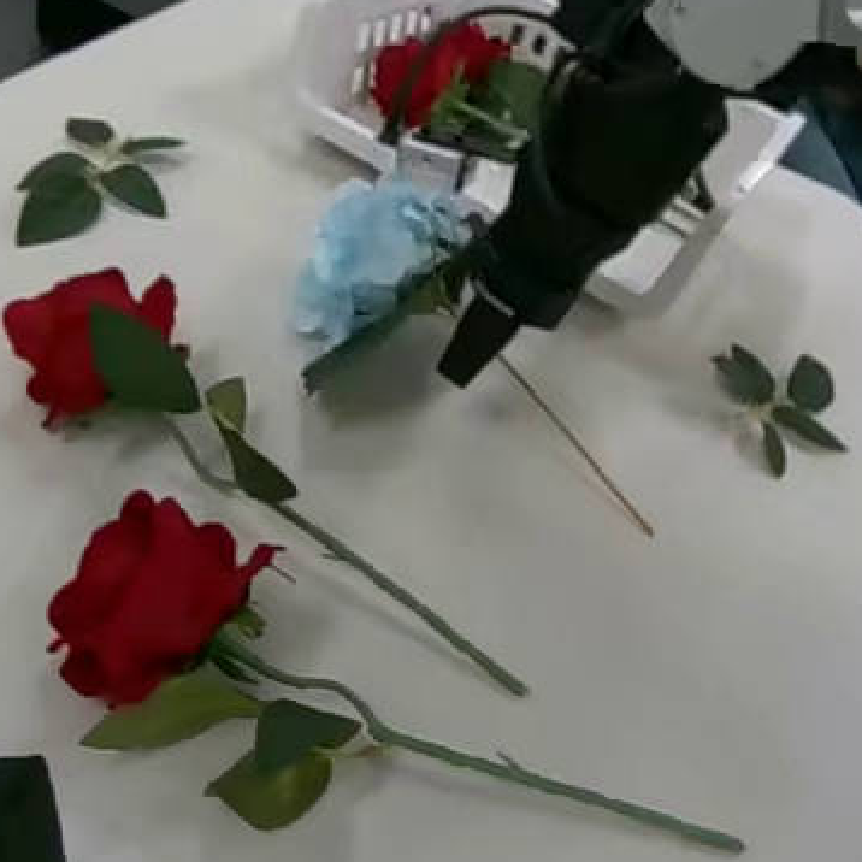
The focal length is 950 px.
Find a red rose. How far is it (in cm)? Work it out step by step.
Location: (145, 595)
Opposite edges: (88, 695), (195, 526)
Size in pixels = sqrt((195 - 88)**2 + (695 - 526)**2) = 200 px
Actual size ~ 7.7 cm
Depth = focal length * actual size / size in pixels = 950 * 7.7 / 200 = 36.6 cm
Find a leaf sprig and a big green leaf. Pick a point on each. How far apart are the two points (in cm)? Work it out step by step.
Leaf sprig: at (66, 196), depth ~ 62.4 cm
Big green leaf: at (138, 367), depth ~ 45.0 cm
Offset in the image plane ~ 15.3 cm
Depth offset = 62.4 - 45.0 = 17.4 cm
Straight-line distance = sqrt(offset in the image plane**2 + depth offset**2) = sqrt(15.3**2 + 17.4**2) = 23.2 cm
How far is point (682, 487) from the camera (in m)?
0.591
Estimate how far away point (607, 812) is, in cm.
41.3
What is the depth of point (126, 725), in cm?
35.6
